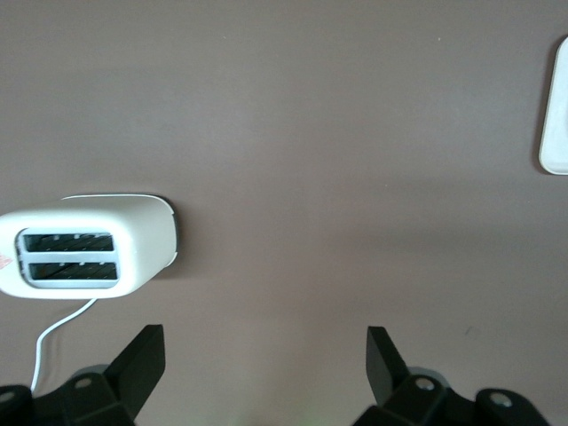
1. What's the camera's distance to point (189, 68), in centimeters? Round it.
56 cm
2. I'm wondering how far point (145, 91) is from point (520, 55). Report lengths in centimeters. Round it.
61 cm
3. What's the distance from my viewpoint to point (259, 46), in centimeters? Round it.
55 cm
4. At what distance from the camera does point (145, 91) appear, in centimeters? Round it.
57 cm
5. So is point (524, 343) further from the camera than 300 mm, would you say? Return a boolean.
true
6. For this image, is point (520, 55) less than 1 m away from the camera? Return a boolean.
true
